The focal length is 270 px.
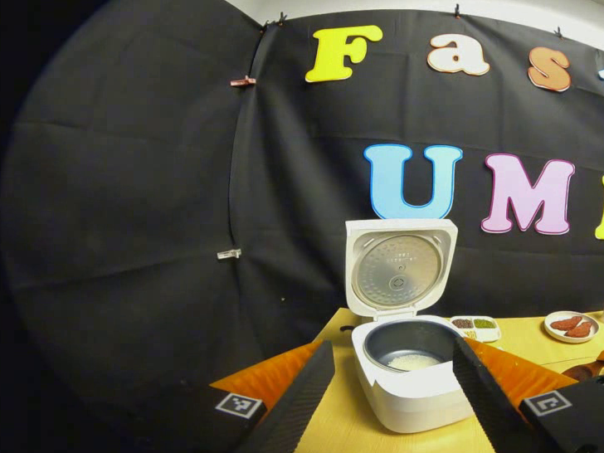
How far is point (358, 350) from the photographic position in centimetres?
45.5

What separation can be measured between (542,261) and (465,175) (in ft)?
1.576

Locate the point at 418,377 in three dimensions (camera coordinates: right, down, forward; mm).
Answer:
(152, 262, 309)

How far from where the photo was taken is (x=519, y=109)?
0.602m

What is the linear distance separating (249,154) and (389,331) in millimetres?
848

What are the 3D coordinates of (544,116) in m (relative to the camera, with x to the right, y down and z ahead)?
(0.811, -0.463, 0.560)

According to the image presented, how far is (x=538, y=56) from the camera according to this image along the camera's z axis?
1.628 ft

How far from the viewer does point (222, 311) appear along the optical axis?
3.161ft

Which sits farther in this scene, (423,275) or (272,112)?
(272,112)

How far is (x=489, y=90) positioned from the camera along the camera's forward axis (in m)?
0.641

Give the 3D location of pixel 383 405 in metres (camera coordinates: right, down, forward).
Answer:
(0.096, 0.314, 0.308)

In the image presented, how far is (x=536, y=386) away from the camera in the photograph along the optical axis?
0.054 meters

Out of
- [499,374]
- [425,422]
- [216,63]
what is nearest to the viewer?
[499,374]

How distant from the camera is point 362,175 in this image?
875mm

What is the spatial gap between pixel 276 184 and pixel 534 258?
1015 mm

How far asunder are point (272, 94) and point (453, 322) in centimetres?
115.5

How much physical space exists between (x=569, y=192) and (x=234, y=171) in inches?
50.22

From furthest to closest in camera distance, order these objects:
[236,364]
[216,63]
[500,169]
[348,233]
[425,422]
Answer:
[236,364]
[216,63]
[500,169]
[348,233]
[425,422]

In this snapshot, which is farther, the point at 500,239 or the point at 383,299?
the point at 500,239

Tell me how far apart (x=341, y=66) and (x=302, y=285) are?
971 mm

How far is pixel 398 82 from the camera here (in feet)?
2.544

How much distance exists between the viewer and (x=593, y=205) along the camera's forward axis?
523 mm

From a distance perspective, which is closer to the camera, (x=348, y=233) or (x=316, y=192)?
(x=348, y=233)
